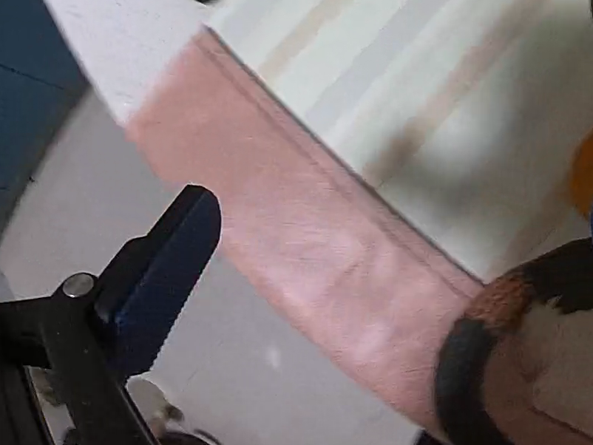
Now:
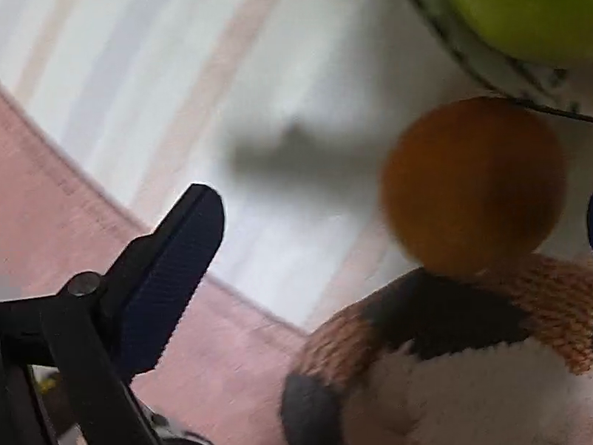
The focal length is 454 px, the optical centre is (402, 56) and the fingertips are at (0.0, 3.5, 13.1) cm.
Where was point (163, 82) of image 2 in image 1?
[410, 86]
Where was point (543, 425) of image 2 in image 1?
out of view
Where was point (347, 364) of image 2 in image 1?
[506, 312]
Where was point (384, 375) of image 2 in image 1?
[532, 325]
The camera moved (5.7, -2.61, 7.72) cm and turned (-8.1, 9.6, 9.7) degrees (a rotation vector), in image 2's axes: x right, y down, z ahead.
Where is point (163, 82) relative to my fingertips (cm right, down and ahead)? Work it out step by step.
In image 1: (410, 86)
Lens distortion: too large to triangulate
Depth by eye ≈ 15.4 cm
Right of the camera ≈ -9.0 cm
Down from the camera ≈ 1.0 cm
Offset = (right, down, depth) − fingertips = (-9.0, 1.0, 15.4) − (0.0, 3.5, 13.1) = (-9.0, -2.5, 2.3) cm
Between the fingers? no
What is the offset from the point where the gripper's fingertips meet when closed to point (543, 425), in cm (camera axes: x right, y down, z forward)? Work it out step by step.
In image 1: out of view, so can't triangulate
Depth by eye ≈ 14.0 cm
Right of the camera ≈ 6.1 cm
Down from the camera ≈ 15.9 cm
Offset = (right, down, depth) − fingertips = (6.1, 15.9, 14.0) − (0.0, 3.5, 13.1) = (6.1, 12.4, 0.9) cm
Between the fingers? no
